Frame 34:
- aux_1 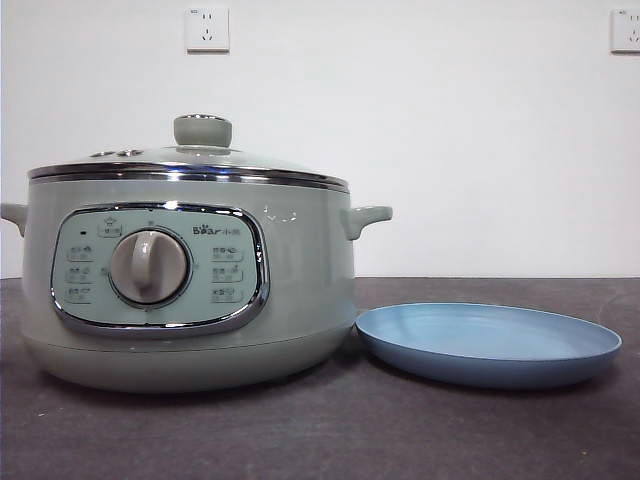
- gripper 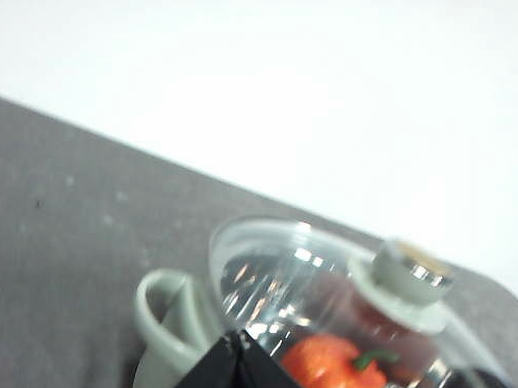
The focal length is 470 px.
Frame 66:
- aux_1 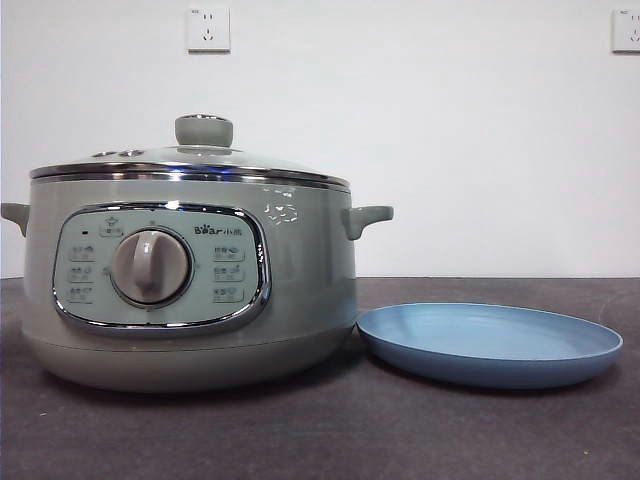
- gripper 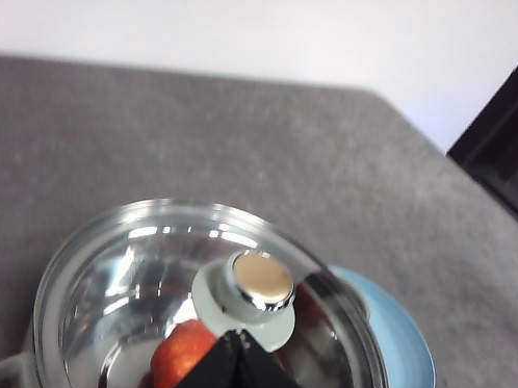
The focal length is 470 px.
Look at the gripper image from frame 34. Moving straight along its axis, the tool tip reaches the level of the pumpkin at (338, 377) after 14.9cm.
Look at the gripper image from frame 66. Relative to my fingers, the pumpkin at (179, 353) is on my left.
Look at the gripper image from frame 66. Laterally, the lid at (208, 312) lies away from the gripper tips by 1.6cm left.
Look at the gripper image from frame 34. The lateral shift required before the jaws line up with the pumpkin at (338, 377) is 6.7cm right.
